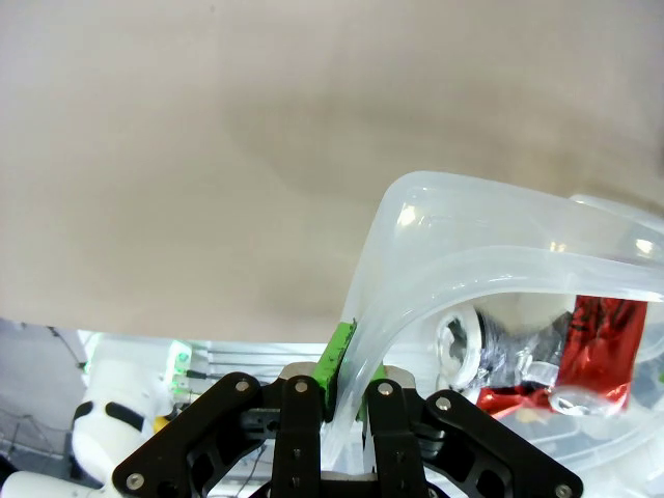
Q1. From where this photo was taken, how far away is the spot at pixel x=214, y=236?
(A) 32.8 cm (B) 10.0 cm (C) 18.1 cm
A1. (A)

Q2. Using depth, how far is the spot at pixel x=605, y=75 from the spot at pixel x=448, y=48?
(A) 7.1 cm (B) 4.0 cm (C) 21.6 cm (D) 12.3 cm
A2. (C)

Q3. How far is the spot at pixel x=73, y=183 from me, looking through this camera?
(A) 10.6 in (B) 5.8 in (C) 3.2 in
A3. (A)

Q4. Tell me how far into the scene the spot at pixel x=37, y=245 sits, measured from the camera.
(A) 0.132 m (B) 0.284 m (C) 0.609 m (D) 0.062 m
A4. (B)

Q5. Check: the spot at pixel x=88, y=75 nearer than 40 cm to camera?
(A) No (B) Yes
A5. (B)

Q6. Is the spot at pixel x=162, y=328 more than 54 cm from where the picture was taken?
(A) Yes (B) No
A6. (B)

